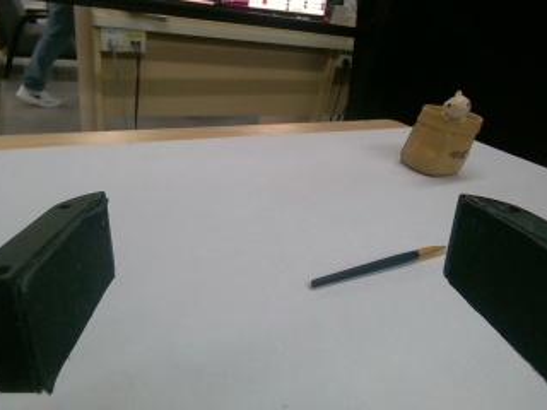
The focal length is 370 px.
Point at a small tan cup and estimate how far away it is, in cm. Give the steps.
Location: (436, 149)
Edge pixels: (424, 173), (452, 118)
Apparent size = sqrt((452 - 424)**2 + (173 - 118)**2) = 62 px
True size ~ 7.3 cm
Depth = focal length * true size / apparent size = 370 * 7.3 / 62 = 43.6 cm
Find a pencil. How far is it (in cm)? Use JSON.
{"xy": [394, 260], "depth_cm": 29.1}
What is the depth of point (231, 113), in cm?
184.4
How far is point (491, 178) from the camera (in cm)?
50.3
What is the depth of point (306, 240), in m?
0.31
